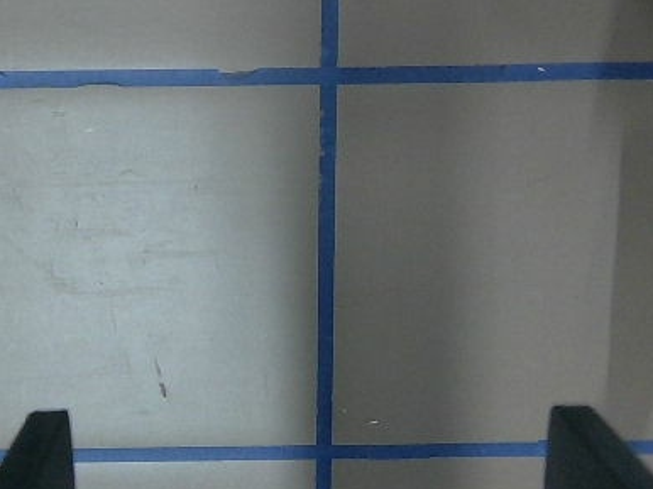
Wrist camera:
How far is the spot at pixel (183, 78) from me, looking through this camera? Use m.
The spot at pixel (183, 78) sits about 0.450 metres away.
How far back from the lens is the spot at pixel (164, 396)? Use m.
Depth: 0.496 metres.
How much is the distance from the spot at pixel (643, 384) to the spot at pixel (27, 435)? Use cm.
About 46.7 centimetres, straight-line.
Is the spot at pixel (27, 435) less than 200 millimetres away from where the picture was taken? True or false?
true
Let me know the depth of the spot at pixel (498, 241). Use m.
Roughly 0.490 metres.
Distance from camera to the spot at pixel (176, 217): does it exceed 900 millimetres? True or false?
false
